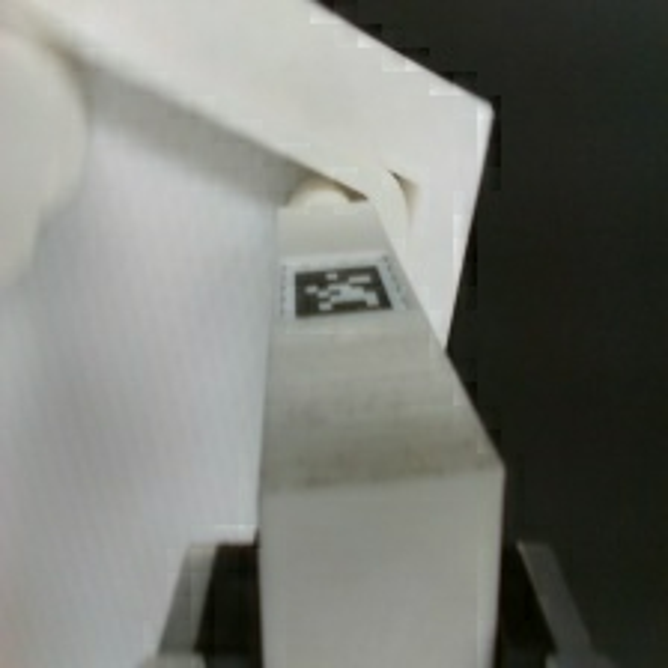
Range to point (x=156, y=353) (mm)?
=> 187
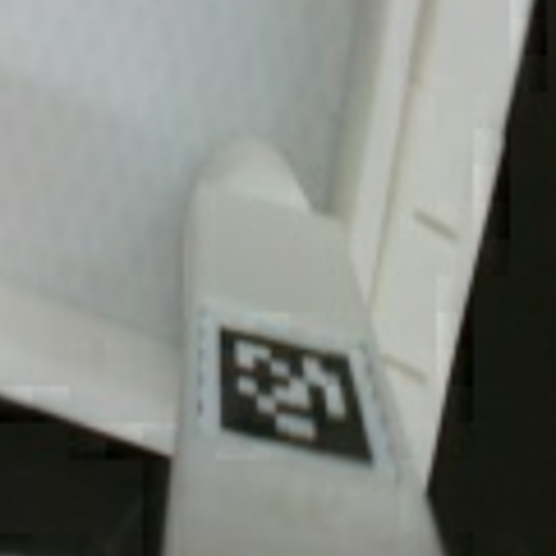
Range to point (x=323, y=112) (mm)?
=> 187
